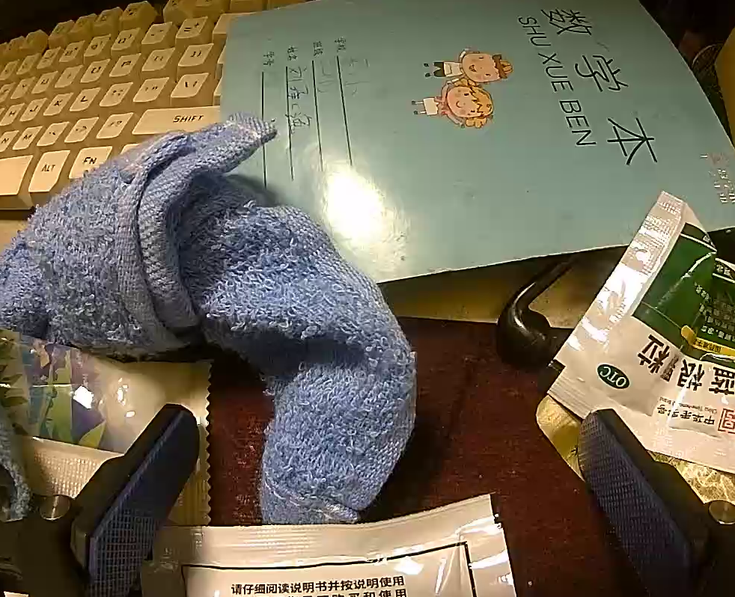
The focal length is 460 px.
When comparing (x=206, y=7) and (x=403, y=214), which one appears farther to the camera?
(x=206, y=7)

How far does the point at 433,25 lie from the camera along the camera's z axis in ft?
0.43

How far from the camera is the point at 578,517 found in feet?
0.29

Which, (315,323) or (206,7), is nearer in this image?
(315,323)

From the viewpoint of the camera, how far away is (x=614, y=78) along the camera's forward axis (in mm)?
117

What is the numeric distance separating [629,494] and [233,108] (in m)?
0.14

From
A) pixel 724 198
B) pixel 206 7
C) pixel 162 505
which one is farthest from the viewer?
pixel 206 7

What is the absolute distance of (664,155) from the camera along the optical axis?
107 millimetres

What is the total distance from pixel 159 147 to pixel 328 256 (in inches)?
1.67

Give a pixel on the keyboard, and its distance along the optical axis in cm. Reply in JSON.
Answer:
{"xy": [43, 130], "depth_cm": 14.6}

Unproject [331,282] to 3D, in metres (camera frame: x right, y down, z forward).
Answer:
(-0.007, -0.003, 0.085)

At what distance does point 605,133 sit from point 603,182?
1.8 centimetres

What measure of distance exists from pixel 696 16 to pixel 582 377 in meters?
0.17

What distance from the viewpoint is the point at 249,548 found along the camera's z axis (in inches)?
2.95

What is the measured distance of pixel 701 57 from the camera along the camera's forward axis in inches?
5.29

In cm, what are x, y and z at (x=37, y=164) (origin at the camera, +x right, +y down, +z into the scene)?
(-12.6, -5.0, 13.9)

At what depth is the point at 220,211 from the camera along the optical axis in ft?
0.29

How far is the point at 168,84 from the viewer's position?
0.475ft
